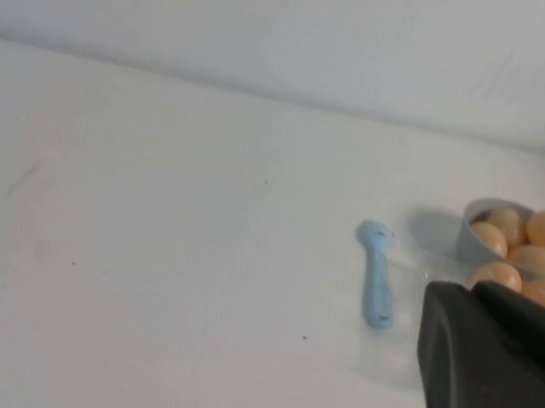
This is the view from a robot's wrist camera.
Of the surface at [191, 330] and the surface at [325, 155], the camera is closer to the surface at [191, 330].
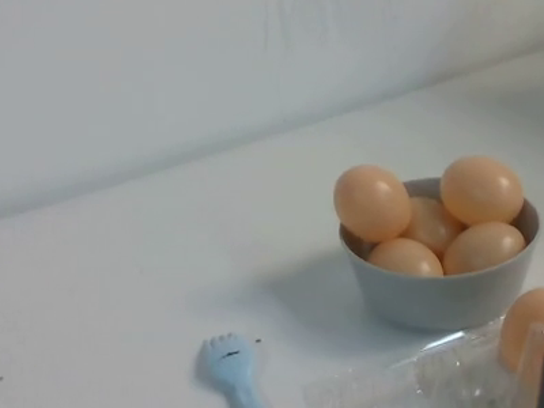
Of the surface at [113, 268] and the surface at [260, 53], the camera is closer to the surface at [113, 268].
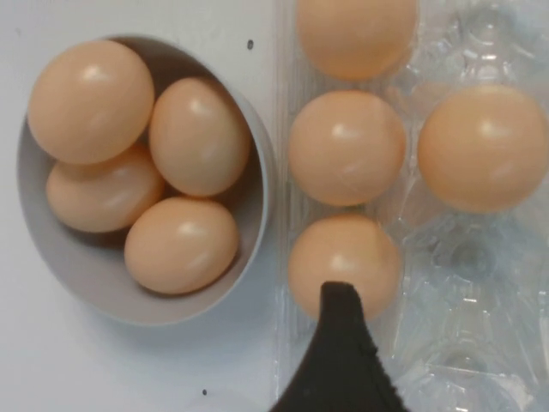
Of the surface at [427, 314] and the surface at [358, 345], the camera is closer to the surface at [358, 345].
